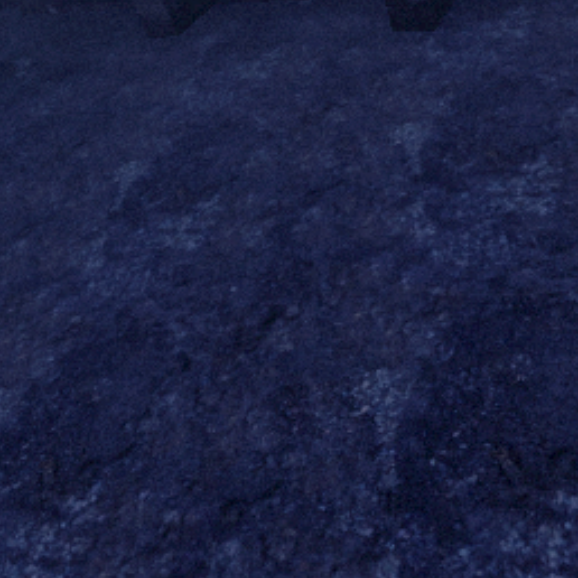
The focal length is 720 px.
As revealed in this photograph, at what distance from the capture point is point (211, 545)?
4739 mm

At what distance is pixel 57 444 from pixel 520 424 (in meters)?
3.47

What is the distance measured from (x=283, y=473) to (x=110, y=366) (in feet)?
6.61

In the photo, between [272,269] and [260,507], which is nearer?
[260,507]

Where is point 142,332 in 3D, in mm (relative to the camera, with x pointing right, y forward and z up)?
(-1241, 6398, -350)

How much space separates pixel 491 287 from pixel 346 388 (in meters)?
1.41

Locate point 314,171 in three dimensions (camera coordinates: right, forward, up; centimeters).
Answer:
(30, 741, 125)

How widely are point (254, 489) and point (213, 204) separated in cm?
344

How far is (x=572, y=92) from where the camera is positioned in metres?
7.08

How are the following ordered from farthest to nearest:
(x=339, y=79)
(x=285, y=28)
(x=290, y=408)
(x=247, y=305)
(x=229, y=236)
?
1. (x=285, y=28)
2. (x=339, y=79)
3. (x=229, y=236)
4. (x=247, y=305)
5. (x=290, y=408)

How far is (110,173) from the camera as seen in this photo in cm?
860

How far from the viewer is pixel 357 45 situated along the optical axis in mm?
9229

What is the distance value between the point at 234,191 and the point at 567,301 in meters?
3.72

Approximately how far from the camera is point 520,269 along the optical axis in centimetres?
558

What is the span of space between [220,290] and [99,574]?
2519 millimetres

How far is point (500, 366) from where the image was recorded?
16.4 feet

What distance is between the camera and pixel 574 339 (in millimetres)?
4969

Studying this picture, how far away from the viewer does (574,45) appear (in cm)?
771

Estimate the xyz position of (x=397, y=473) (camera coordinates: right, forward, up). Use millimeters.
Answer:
(720, 4675, -1171)

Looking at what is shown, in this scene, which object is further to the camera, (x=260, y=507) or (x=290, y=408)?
(x=290, y=408)

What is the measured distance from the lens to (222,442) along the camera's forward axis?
5290 mm

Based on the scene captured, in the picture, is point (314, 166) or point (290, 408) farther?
point (314, 166)

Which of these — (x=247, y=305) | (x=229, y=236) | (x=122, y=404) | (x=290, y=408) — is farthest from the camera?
(x=229, y=236)
